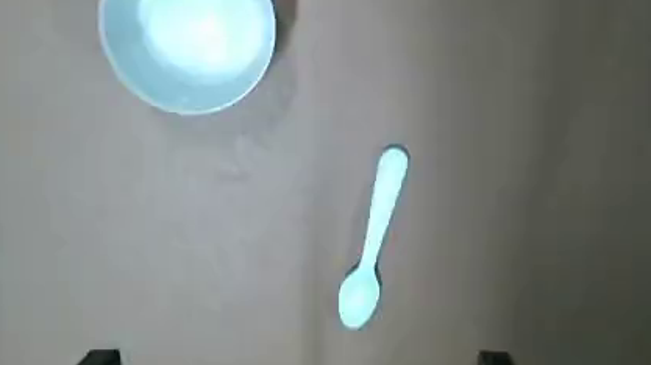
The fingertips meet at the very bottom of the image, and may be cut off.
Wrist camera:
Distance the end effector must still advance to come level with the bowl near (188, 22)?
Still 308 mm.
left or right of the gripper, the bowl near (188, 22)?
Confirmed: left.
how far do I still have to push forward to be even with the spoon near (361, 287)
349 mm in the pointing direction.
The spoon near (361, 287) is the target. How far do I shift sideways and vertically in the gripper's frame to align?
The gripper should go 24 mm to the right and 99 mm down.
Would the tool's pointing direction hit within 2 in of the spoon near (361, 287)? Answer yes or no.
no
